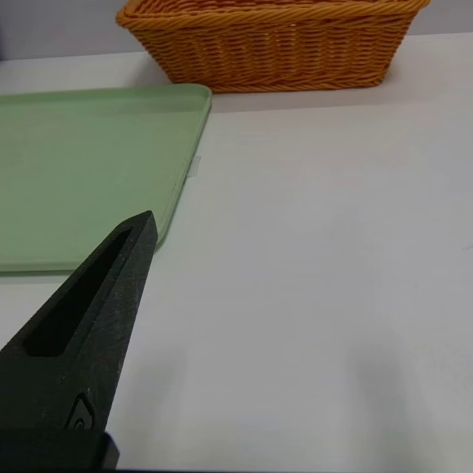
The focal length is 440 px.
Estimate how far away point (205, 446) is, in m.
0.19
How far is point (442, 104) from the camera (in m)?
0.41
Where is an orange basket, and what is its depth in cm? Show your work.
Pixel: (236, 45)
Edges: (143, 46), (398, 46)
Size in pixels = 398 - 143 = 255 px
Real size ≈ 24.5 cm
Distance from the camera = focal length × real size / size in pixels = 440 × 24.5 / 255 = 42.3 cm
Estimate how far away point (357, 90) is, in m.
0.45
